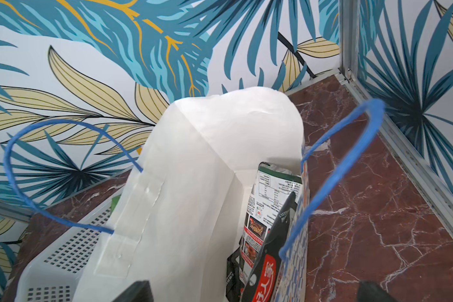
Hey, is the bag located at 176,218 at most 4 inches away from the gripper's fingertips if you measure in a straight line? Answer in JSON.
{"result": false}
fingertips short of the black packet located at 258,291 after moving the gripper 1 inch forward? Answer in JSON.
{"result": true}
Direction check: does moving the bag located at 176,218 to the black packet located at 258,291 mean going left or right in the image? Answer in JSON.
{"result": "right"}
